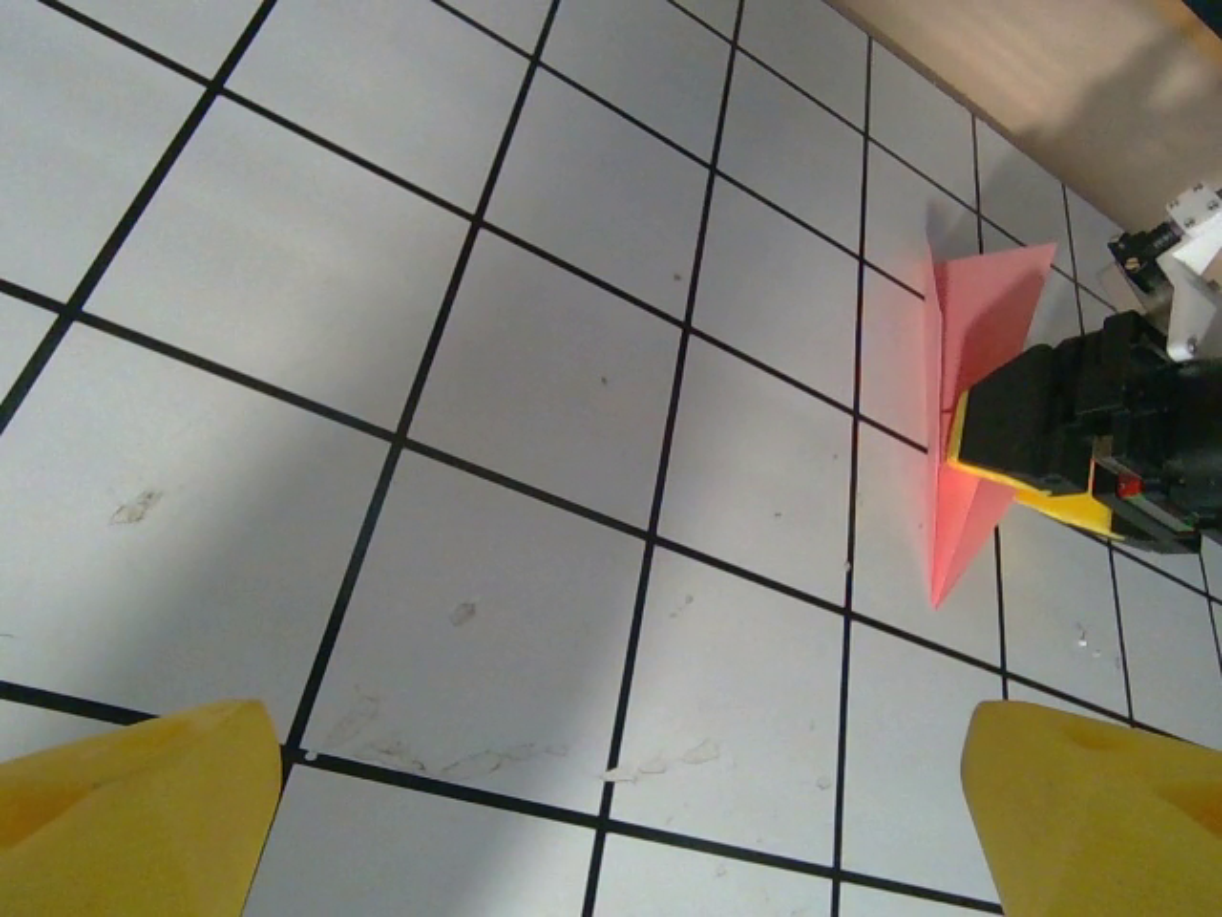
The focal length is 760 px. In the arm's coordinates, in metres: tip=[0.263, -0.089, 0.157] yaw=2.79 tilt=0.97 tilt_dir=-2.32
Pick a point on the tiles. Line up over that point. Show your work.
Tiles: at (575, 767)
Spot straight below the gripper: (353, 762)
Error right in the picture ≈ 0.070 m
Error up in the picture ≈ 0.000 m
Picture right, in the arm's axes = (cos(yaw), sin(yaw)) = (cos(2.79), sin(2.79)) = (-0.939, 0.344)
Picture up, in the arm's axes = (-sin(yaw), cos(yaw)) = (-0.344, -0.939)
Move = error right × picture right + error up × picture up = 0.070 × (-0.939, 0.344) + 0.000 × (-0.344, -0.939) = (-0.066, 0.024) m
Goal = tip + move = (0.263, -0.089) + (-0.066, 0.024) = (0.197, -0.065) m
Distance to move = √((-0.066)² + 0.024²) = 0.070 m
Lined up before moving (within 0.02 m)? 0.070 ≥ 0.02, so no
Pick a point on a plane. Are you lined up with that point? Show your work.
Plane: at (984, 316)
Spot straight below the gripper: (353, 762)
Error right in the picture ≈ 0.282 m
Error up in the picture ≈ 0.218 m
Picture right, in the arm's axes = (cos(yaw), sin(yaw)) = (cos(2.79), sin(2.79)) = (-0.939, 0.344)
Picture up, in the arm's axes = (-sin(yaw), cos(yaw)) = (-0.344, -0.939)
Move = error right × picture right + error up × picture up = 0.282 × (-0.939, 0.344) + 0.218 × (-0.344, -0.939) = (-0.340, -0.108) m
Goal = tip + move = (0.263, -0.089) + (-0.340, -0.108) = (-0.077, -0.197) m
Distance to move = √((-0.340)² + (-0.108)²) = 0.357 m
Lined up (within 0.02 m)? 0.357 ≥ 0.02, so no
